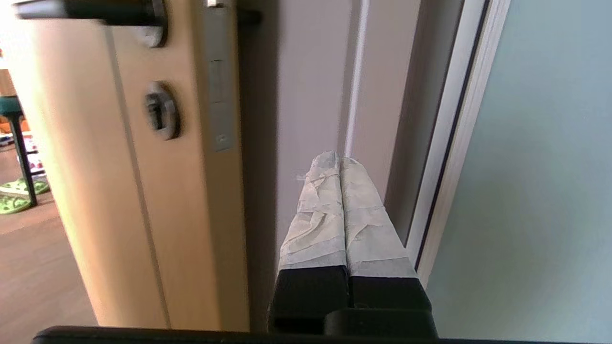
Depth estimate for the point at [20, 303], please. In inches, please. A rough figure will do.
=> about 50 in
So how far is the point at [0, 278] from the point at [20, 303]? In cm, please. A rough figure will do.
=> about 22 cm
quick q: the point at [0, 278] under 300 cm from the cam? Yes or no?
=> yes
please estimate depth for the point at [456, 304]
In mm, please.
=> about 369 mm
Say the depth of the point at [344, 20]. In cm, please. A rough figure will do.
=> about 29 cm
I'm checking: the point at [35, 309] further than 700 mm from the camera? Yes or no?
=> yes
